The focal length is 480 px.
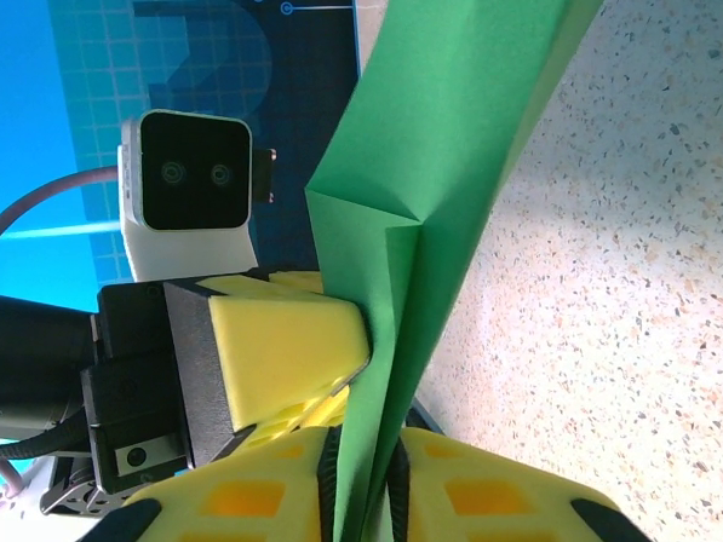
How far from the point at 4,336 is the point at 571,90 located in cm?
27.7

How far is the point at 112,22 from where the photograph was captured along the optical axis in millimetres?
641

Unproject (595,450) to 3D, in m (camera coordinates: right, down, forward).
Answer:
(0.119, 0.092, 0.240)

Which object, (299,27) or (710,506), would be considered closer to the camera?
(710,506)

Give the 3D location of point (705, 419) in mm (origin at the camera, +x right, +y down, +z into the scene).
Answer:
(128, 55, 175)

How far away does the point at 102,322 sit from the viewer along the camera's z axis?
152 mm

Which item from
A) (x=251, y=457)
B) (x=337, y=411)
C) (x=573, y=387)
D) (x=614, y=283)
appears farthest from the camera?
(x=573, y=387)

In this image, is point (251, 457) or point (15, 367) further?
point (15, 367)

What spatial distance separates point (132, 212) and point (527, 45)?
14.4 centimetres

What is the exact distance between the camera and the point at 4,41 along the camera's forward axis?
61.6cm

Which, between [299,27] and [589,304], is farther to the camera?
[299,27]

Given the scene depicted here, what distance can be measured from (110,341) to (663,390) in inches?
8.24

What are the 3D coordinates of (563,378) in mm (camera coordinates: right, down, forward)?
(111, 59, 261)

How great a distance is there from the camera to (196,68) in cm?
67.2

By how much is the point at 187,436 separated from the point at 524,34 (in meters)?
0.149

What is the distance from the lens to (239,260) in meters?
0.188

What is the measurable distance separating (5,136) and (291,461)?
0.758 meters

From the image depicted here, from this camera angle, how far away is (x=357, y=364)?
0.351 ft

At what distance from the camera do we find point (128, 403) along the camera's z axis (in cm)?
14.8

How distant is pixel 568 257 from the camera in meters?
0.246

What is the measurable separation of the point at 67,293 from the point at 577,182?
68.2 cm

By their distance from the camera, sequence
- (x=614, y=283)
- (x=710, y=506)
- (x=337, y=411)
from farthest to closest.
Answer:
(x=614, y=283) > (x=710, y=506) > (x=337, y=411)

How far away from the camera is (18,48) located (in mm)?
620
